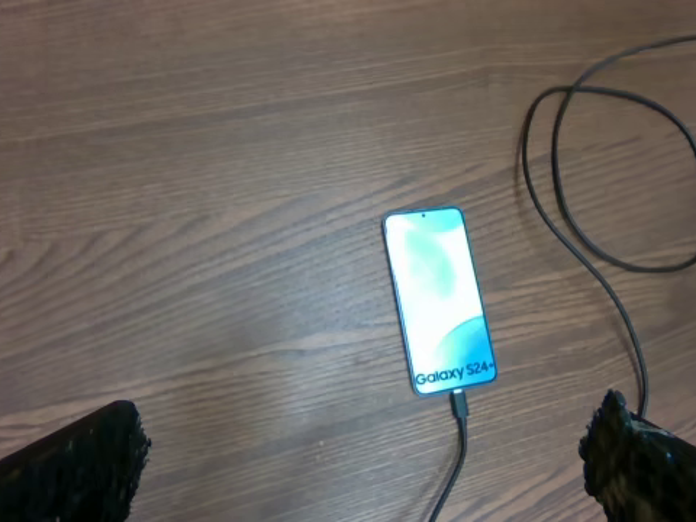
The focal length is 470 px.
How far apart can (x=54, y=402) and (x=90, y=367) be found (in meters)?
0.033

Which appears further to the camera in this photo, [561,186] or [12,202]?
[561,186]

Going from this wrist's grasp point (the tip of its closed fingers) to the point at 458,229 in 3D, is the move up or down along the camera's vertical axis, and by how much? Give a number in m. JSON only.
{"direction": "up", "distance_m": 0.062}

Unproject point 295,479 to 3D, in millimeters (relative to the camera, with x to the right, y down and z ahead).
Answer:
(-40, 169, 365)

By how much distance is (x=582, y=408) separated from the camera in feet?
1.341

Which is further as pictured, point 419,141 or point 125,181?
point 419,141

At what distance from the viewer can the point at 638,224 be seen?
460mm

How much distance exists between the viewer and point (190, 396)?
14.49 inches

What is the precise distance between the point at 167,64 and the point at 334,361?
30.0 centimetres

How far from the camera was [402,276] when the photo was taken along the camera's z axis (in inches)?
15.94

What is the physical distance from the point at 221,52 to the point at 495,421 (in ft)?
1.342

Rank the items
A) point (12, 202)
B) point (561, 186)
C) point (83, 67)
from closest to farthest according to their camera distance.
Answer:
point (12, 202)
point (83, 67)
point (561, 186)

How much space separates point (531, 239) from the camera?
1.438 ft

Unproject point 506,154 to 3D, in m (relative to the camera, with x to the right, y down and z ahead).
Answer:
(0.157, -0.105, 0.455)

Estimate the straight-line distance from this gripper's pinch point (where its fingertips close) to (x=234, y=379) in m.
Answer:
0.301

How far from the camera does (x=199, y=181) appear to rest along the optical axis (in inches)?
16.00

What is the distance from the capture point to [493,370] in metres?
0.396

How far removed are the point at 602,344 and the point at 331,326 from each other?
9.99 inches

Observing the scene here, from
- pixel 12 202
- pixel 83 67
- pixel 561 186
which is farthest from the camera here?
pixel 561 186

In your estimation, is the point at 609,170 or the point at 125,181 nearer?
the point at 125,181

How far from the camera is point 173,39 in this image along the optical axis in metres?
0.433

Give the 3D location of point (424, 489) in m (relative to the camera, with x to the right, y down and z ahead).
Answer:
(0.062, 0.184, 0.376)

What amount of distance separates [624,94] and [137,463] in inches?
22.27

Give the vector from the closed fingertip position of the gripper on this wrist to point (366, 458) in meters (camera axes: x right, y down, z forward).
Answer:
(0.011, 0.124, 0.280)

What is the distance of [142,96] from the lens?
417 mm

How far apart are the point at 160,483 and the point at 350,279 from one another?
0.211 m

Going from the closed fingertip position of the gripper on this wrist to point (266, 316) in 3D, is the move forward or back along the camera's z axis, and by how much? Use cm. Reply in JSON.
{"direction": "forward", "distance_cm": 29.4}
